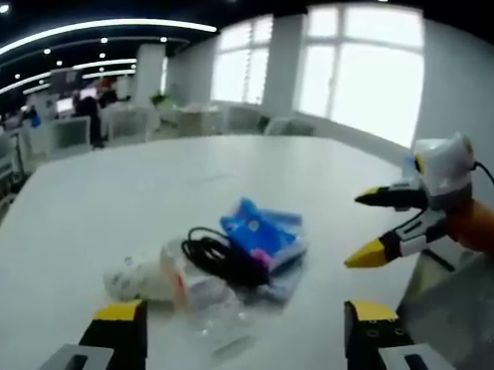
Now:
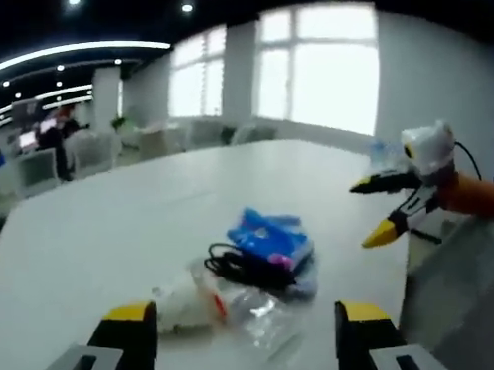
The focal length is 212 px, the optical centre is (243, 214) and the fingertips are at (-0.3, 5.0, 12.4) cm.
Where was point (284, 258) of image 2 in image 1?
[265, 255]
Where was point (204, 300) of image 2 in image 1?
[167, 277]
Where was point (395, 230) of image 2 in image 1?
[384, 253]
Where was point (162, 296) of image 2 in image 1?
[131, 266]
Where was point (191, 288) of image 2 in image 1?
[156, 263]
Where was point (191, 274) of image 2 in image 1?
[162, 250]
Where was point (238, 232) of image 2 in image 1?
[231, 220]
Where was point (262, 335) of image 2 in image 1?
[215, 326]
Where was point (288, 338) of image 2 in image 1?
[242, 337]
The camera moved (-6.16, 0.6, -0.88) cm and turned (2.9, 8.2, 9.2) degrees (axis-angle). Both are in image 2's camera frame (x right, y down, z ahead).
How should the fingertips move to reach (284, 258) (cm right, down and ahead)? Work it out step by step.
In image 1: (265, 255)
Lens distortion: small
Without the rotation = (265, 255) rotated by (-2.9, -8.2, -9.2) degrees = (242, 264)
Parallax in x = 242 - 284 = -42 px
Pixels from centre = 242 - 243 = -1 px
Depth = (focal length × move right - pixels from centre × move ahead) / parallax = (212 × (-6.16) - (-1) × (-0.88)) / (-42) = (-1305.92 - 0.88) / (-42) = -1306.8 / (-42) = 31.1 cm
Right of the camera ≈ 6.2 cm
Down from the camera ≈ 6.7 cm
Offset = (right, down, depth) - fingertips = (6.2, 6.7, 31.1) - (-0.3, 5.0, 12.4) = (6.5, 1.7, 18.7) cm
Between the fingers? no
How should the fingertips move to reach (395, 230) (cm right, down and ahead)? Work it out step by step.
In image 1: (384, 253)
Lens distortion: too large to triangulate
Depth by eye ≈ 21.6 cm
Right of the camera ≈ 19.0 cm
Down from the camera ≈ 2.0 cm
Offset = (right, down, depth) - fingertips = (19.0, 2.0, 21.6) - (-0.3, 5.0, 12.4) = (19.3, -3.0, 9.2) cm
Between the fingers? no
